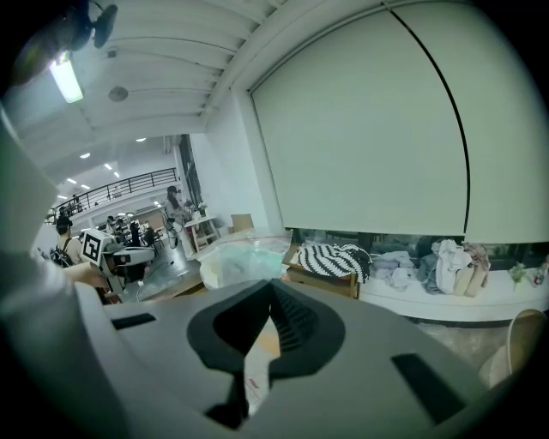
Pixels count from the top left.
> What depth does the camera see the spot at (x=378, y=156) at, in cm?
72.4 centimeters
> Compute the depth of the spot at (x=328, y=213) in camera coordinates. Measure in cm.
116.9 centimeters
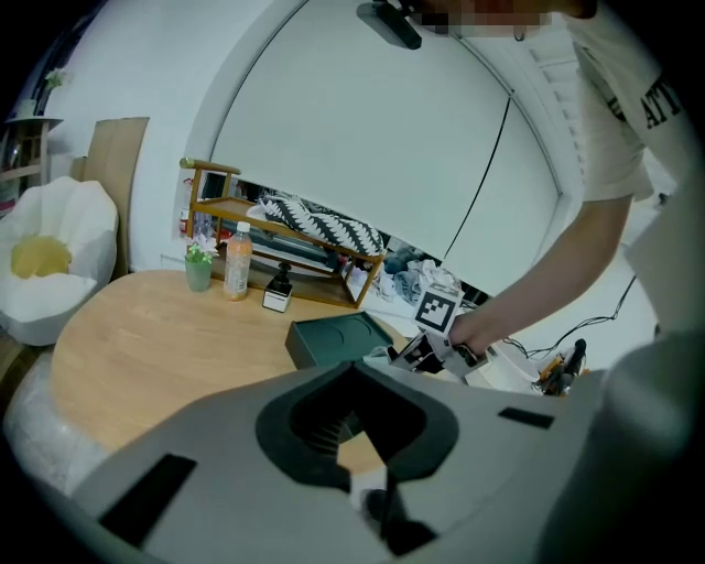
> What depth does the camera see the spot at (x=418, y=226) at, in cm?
110.8 centimeters
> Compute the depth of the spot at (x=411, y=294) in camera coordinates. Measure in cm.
120.7 centimeters
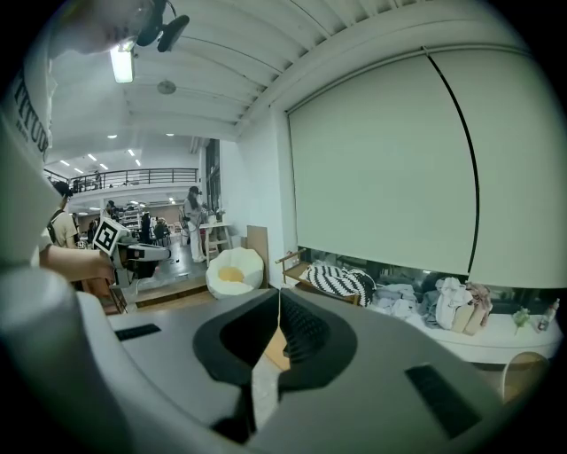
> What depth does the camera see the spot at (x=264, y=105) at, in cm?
151.4 centimeters
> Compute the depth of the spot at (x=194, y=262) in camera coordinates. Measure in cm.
258.3 centimeters
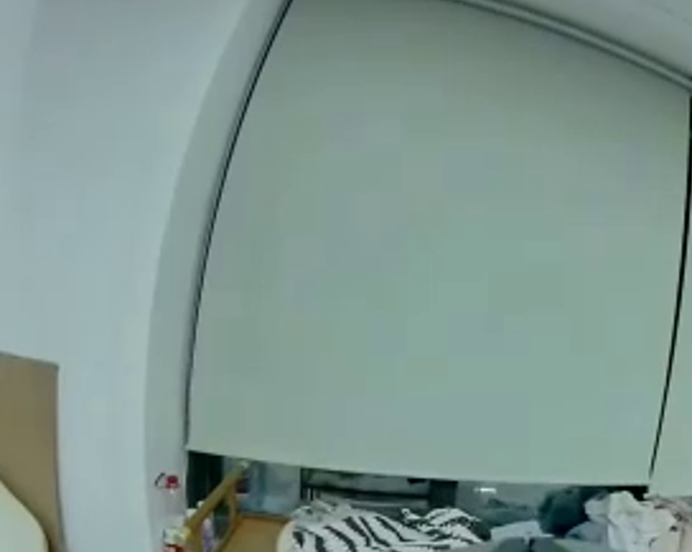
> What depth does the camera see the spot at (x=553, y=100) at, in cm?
132.7 centimeters
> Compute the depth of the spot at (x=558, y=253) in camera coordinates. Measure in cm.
123.5 centimeters
